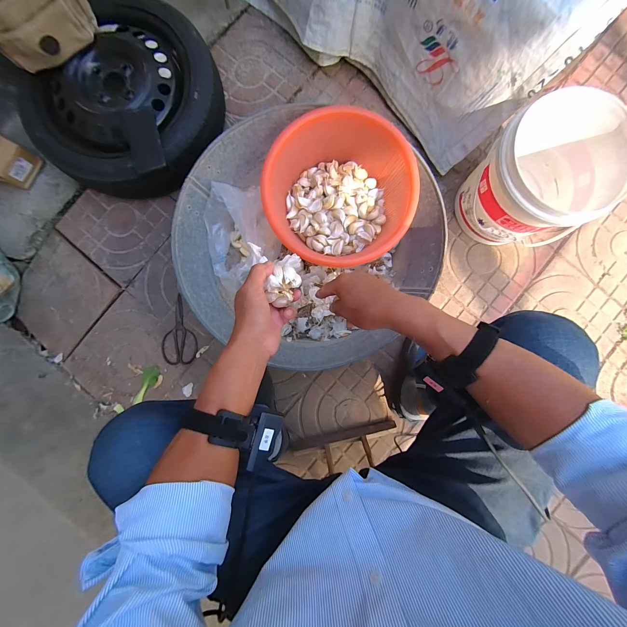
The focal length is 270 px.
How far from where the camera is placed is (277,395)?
2.589ft

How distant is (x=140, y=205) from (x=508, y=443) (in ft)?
3.303

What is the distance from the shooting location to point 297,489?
0.424 meters

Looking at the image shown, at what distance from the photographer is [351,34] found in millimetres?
695

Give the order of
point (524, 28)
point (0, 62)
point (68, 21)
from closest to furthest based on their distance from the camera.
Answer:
point (524, 28), point (68, 21), point (0, 62)

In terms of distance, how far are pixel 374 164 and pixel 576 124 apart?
0.462 meters

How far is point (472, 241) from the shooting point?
793 millimetres

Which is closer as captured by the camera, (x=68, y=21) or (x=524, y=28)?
(x=524, y=28)

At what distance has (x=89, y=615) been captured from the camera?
21.6 cm

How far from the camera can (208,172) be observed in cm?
63.4

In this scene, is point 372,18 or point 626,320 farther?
point 626,320

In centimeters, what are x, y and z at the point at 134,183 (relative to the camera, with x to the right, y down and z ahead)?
(-46.2, -33.5, 70.4)

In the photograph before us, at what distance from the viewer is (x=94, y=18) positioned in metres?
0.679

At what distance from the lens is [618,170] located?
0.574 meters

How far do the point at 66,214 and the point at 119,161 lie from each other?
289mm

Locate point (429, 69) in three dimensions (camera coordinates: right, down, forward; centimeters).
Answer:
(28.0, -58.9, 65.7)

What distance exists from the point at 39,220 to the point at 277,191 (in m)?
0.766

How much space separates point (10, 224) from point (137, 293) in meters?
0.450

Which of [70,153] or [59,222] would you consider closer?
[70,153]

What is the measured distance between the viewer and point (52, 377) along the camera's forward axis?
78.1 centimetres

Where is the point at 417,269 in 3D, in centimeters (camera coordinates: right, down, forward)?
(25.4, -10.8, 66.6)

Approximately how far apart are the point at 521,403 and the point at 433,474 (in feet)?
0.644

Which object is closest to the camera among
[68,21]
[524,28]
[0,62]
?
[524,28]
